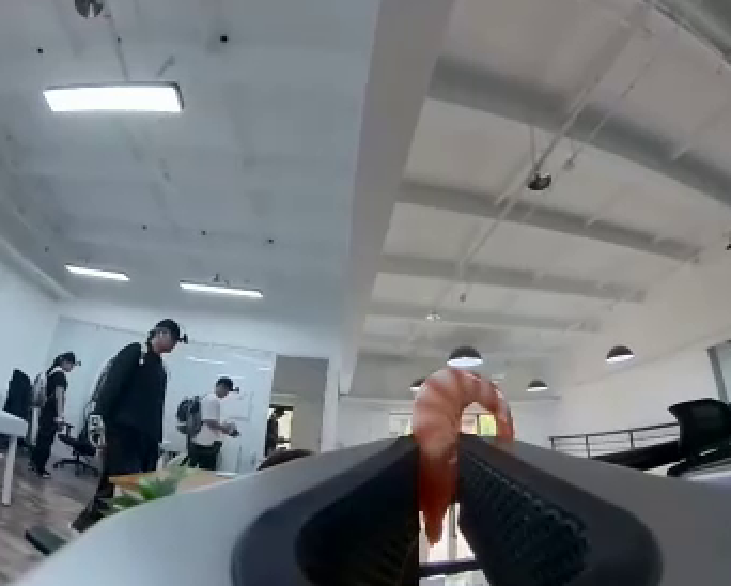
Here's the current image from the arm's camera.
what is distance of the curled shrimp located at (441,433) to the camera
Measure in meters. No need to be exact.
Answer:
The curled shrimp located at (441,433) sits about 0.1m away.
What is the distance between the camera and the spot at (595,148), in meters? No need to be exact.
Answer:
2.4m from the camera.
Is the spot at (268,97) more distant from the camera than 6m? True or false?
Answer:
False
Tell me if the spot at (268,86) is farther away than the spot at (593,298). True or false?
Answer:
False
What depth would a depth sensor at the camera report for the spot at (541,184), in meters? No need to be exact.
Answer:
2.1m, roughly.
